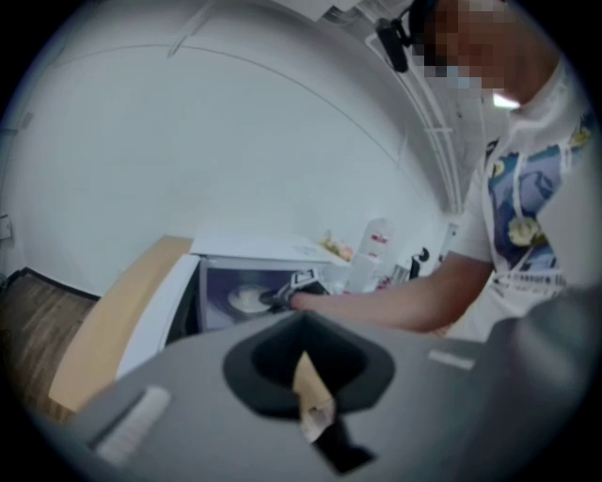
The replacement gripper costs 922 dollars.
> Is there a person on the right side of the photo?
Yes, there is.
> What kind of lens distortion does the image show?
Fisheye, with curved edges
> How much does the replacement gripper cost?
922 dollars
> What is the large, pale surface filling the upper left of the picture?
It is a plain white wall.
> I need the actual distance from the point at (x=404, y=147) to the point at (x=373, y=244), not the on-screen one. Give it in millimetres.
1468 mm
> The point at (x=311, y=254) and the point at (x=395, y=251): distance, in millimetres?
2444 mm
